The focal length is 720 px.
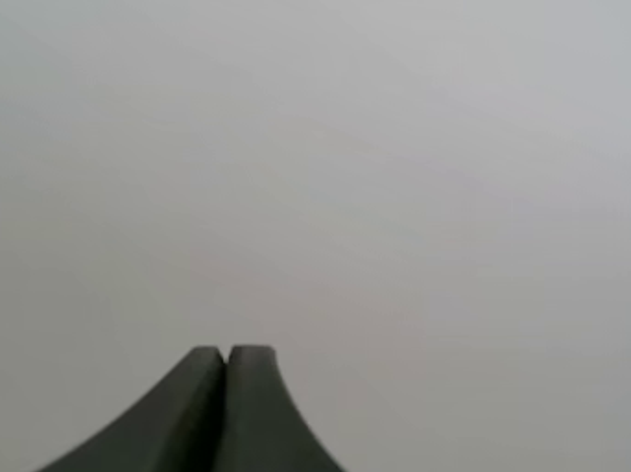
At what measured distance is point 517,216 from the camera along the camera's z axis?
0.331 m

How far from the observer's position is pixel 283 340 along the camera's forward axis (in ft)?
1.131

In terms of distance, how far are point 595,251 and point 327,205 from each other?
0.412 ft

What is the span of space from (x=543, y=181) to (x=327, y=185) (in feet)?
0.325

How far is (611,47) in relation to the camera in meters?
0.316

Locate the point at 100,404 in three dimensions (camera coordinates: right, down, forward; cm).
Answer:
(-10.4, 8.1, 35.2)

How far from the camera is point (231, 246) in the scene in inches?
13.34

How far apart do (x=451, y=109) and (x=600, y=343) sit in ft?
0.429

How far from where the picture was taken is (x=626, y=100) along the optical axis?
32.0 cm

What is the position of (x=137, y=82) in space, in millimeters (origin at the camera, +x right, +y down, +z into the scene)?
(-83, -72, 329)

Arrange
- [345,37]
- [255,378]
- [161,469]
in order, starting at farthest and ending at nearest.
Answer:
[345,37], [255,378], [161,469]

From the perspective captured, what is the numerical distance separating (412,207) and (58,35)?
0.605 ft

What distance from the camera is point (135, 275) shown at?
0.343 metres

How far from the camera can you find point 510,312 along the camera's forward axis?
338 mm

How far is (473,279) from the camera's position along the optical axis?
1.104ft

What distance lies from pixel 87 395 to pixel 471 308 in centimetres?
18.9

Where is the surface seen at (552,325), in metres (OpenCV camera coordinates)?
(0.111, 0.042, 0.339)

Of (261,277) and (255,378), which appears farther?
(261,277)

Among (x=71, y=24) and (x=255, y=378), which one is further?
(x=71, y=24)

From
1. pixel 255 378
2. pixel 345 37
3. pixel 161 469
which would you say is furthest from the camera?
pixel 345 37

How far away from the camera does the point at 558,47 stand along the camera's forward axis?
317mm

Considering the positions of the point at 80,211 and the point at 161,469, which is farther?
the point at 80,211

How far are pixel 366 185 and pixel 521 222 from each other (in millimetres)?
74
